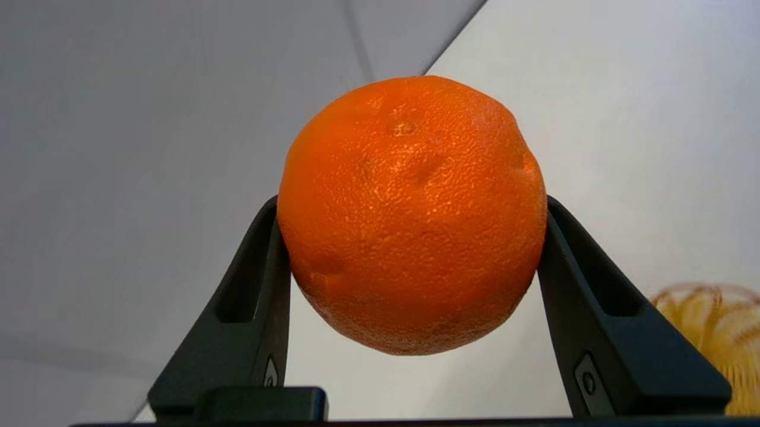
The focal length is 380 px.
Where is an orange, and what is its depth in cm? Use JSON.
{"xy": [412, 199], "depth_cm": 7.6}
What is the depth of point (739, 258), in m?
0.350
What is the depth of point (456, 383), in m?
0.352
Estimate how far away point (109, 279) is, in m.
0.314
